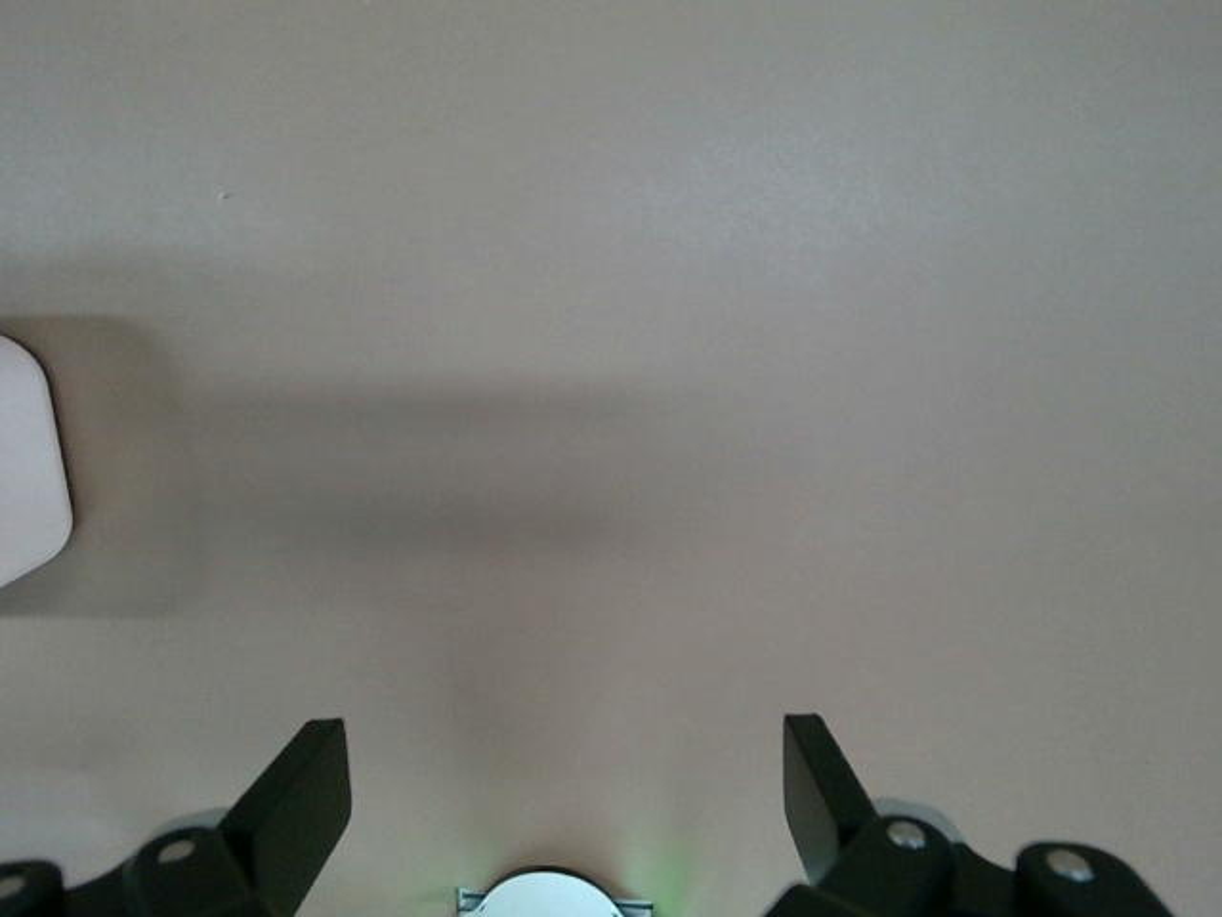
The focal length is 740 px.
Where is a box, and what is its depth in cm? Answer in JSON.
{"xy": [29, 469], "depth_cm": 55.9}
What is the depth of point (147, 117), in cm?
54.7
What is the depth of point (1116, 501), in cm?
57.3
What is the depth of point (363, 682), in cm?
65.1
